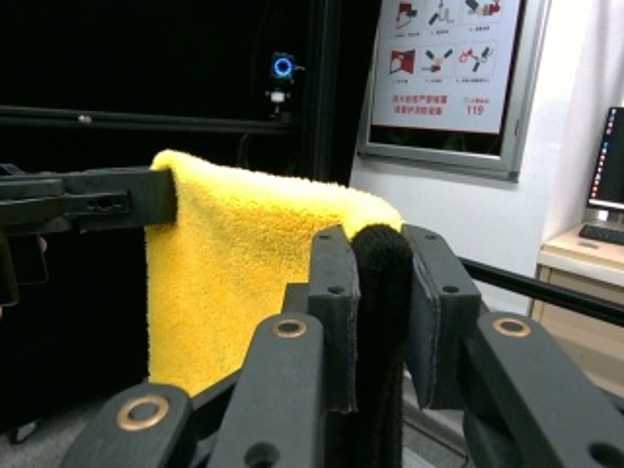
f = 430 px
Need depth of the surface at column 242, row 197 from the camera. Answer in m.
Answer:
0.155 m.
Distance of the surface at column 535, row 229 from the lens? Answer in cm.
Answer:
123.6 cm.
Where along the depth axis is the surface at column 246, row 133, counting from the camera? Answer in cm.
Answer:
143.7 cm.
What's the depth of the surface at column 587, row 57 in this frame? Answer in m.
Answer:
1.143 m.
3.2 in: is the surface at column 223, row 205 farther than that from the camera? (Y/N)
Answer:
Y.
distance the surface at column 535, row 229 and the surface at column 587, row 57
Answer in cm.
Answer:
50.4 cm.
